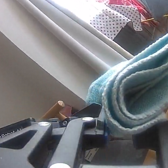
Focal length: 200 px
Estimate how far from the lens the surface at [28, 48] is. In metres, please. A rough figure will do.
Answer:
About 1.33 m
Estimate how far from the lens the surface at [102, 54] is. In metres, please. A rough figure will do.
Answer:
About 1.37 m
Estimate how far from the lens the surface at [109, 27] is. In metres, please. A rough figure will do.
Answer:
About 1.62 m
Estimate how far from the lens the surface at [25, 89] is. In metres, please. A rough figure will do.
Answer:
About 1.77 m
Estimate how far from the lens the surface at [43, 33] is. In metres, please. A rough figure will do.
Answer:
About 1.36 m
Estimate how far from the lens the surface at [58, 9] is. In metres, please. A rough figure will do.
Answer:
About 1.36 m
